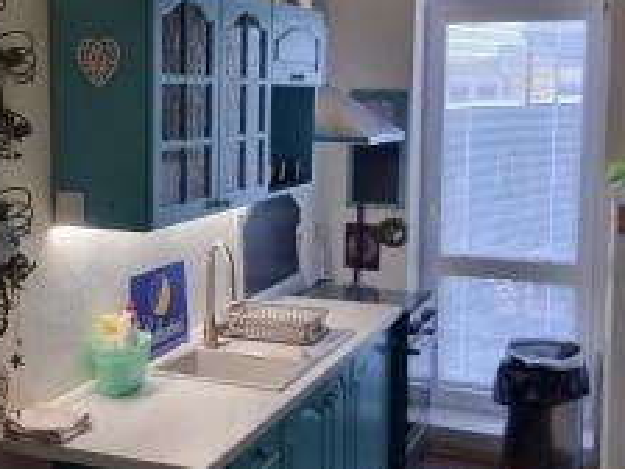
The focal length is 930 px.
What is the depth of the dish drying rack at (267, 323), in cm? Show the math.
Endpoints: (222, 319), (329, 330)
Real span ≈ 38.4 cm
Span in pixels = √((329 − 222)² + (330 − 319)²) = 108 px
Depth = focal length × real span ÷ span in pixels = 930 × 38.4 ÷ 108 = 330.7 cm
